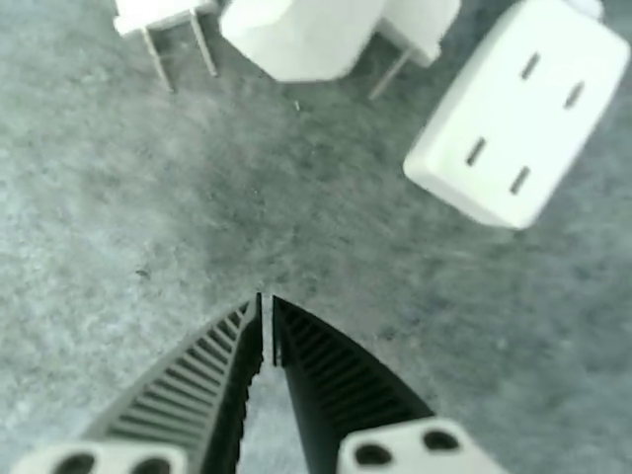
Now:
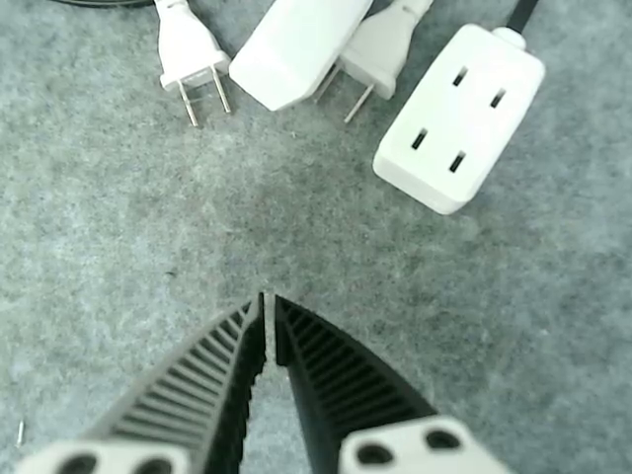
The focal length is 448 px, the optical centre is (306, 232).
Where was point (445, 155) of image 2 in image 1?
[506, 172]
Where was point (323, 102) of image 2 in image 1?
hidden
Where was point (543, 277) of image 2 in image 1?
[572, 285]
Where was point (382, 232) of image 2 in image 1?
[400, 231]
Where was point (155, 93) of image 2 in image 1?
[107, 37]
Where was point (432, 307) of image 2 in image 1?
[449, 314]
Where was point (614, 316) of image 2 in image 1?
out of view
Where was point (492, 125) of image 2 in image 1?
[563, 131]
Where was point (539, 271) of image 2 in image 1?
[569, 278]
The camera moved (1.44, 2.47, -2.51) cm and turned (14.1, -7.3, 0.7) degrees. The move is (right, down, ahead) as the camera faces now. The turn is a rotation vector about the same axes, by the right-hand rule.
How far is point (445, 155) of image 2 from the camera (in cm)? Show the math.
Match in image 1: (506, 172)
Lens distortion: small
With the camera's turn undone = (506, 172) rotated by (-14.1, 7.3, -0.7) degrees = (578, 280)
Disparity in x = 578 - 445 = 133 px
Pixels from centre = 578 - 306 = 272 px
Depth = (focal length × move right - pixels from centre × move ahead) / disparity = (448 × 1.44 - 272 × (-2.51)) / 133 = (645.12 - (-682.72)) / 133 = 1327.84 / 133 = 10.0 cm
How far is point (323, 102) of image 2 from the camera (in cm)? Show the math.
Match in image 1: hidden, so can't triangulate
Depth by eye ≈ 12.7 cm
